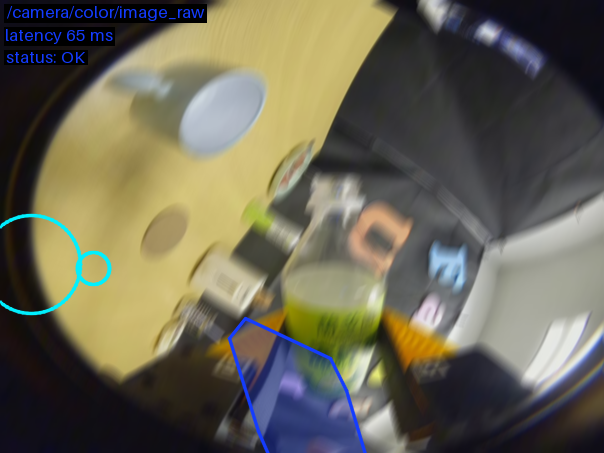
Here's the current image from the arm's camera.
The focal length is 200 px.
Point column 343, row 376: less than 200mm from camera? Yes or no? yes
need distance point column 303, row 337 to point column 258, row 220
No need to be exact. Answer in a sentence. Point column 303, row 337 and point column 258, row 220 sit about 517mm from each other.
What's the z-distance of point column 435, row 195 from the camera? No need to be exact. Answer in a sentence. Along the camera's viewing axis, point column 435, row 195 is 959mm out.
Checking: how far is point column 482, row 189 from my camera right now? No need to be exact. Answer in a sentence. The camera sees point column 482, row 189 at a depth of 754mm.
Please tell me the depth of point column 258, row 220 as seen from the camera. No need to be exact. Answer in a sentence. The photo places point column 258, row 220 at a depth of 594mm.
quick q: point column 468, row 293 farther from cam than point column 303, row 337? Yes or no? yes
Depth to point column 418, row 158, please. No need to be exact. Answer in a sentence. Looking through the camera, point column 418, row 158 is about 853mm away.
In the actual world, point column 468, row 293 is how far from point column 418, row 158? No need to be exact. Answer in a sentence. The Euclidean distance from point column 468, row 293 to point column 418, row 158 measures 1059mm.
